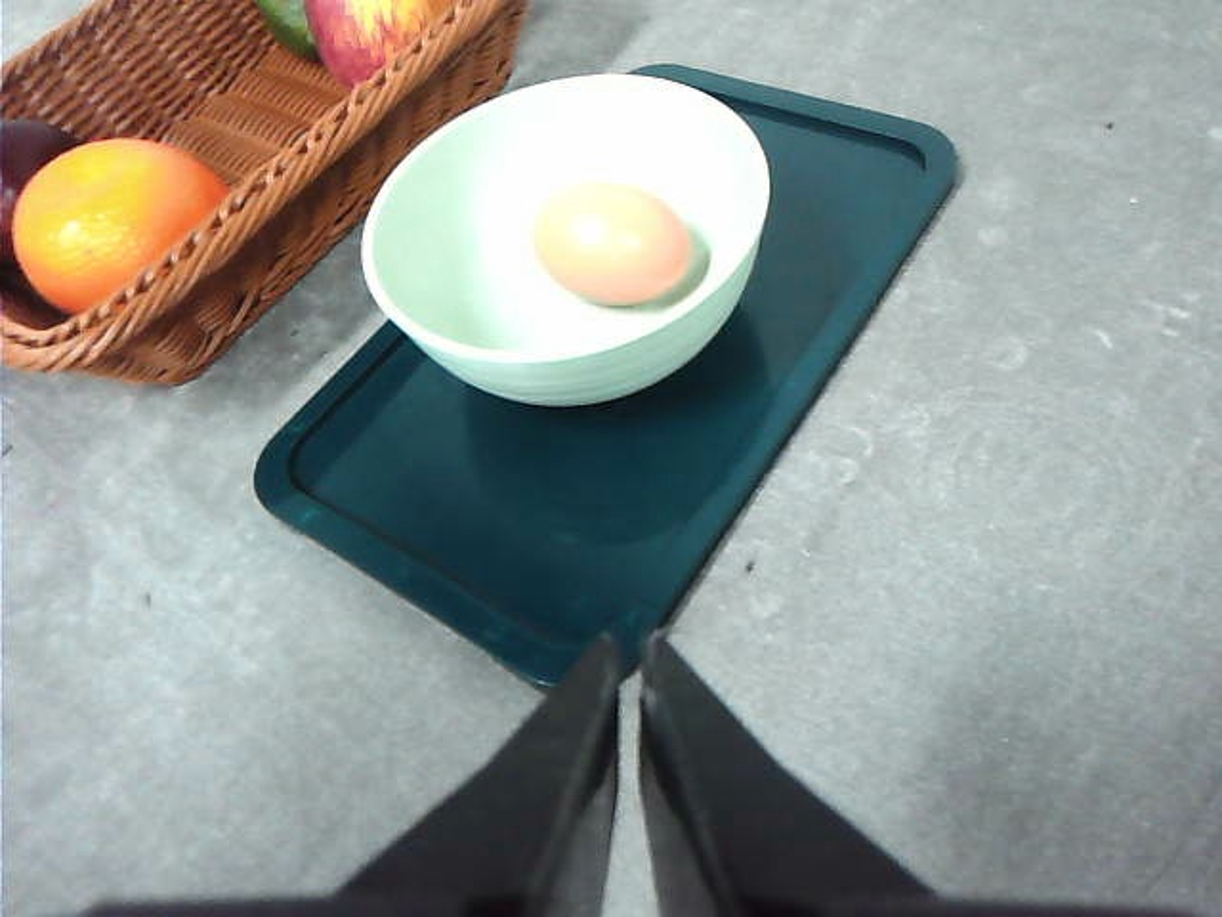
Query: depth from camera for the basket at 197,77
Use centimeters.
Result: 44.3 cm
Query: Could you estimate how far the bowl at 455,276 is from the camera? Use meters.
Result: 0.319 m
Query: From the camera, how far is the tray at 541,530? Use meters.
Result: 0.285 m
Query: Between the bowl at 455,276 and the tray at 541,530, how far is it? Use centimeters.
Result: 10.3 cm
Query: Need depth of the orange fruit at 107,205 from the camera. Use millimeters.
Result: 309 mm
